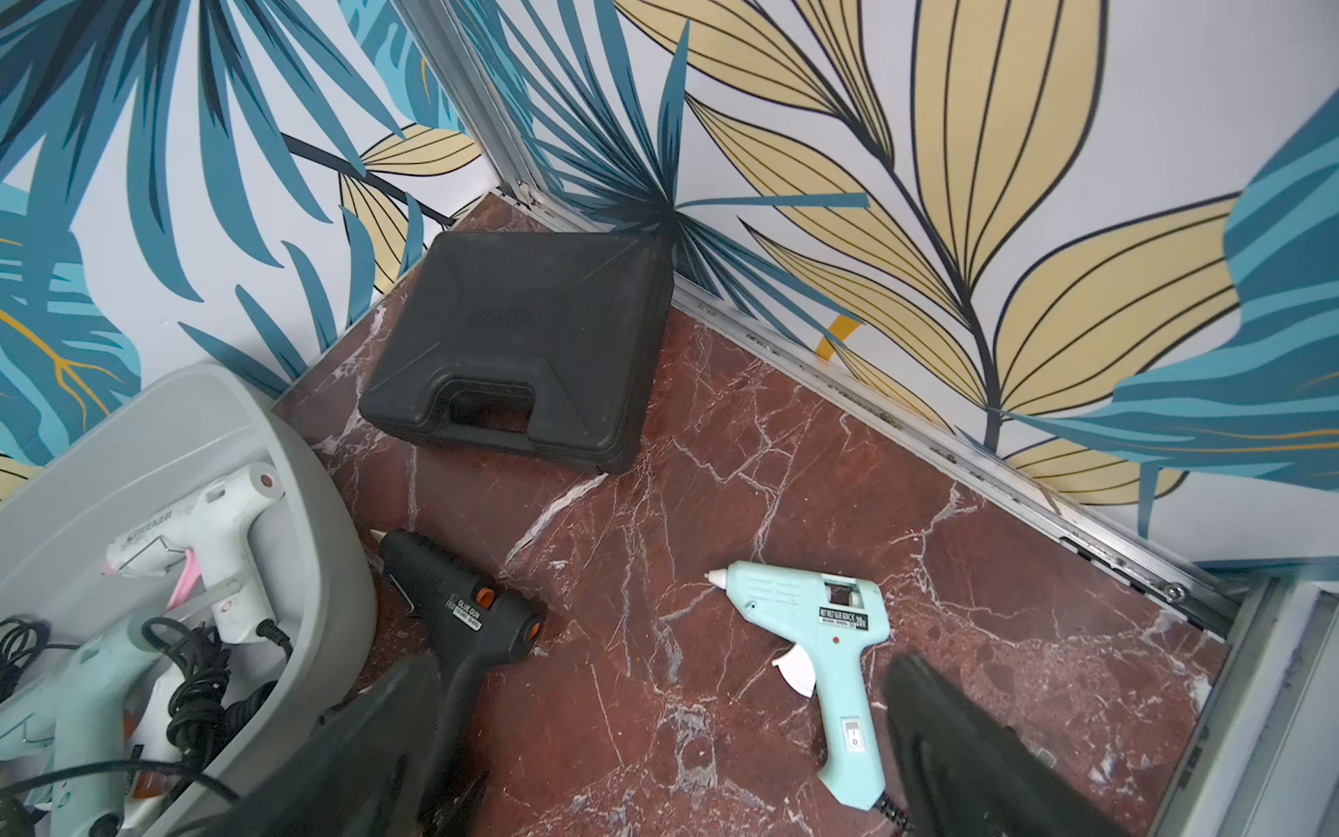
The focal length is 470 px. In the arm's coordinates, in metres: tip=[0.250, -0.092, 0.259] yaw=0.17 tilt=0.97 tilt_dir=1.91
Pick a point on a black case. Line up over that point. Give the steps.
Black case: at (521, 340)
Spot straight below the gripper: (747, 679)
Error right in the image ≈ -0.156 m
Error up in the image ≈ 0.222 m
Image right, in the arm's axes = (cos(yaw), sin(yaw)) = (cos(0.17), sin(0.17)) = (0.986, 0.169)
Image up, in the arm's axes = (-sin(yaw), cos(yaw)) = (-0.169, 0.986)
Move = error right × image right + error up × image up = -0.156 × (0.986, 0.169) + 0.222 × (-0.169, 0.986) = (-0.191, 0.193) m
New position = tip + move = (0.250, -0.092) + (-0.191, 0.193) = (0.059, 0.101) m
Distance to move = √((-0.191)² + 0.193²) = 0.272 m
Lined up before moving (within 0.02 m)? 0.272 ≥ 0.02, so no
